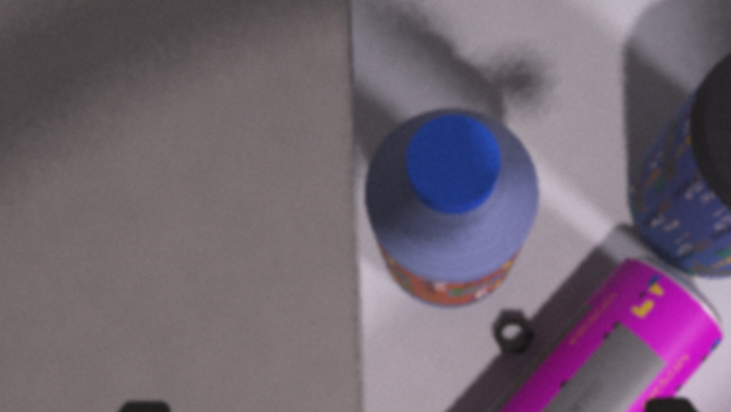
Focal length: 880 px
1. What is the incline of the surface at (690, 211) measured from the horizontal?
90°.
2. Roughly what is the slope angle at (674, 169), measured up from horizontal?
90°.
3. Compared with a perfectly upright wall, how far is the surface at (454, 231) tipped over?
35°.
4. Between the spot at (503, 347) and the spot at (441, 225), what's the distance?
115 mm.
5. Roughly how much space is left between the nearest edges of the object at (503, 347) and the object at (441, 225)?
13 mm.
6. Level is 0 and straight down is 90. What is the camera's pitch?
76°.
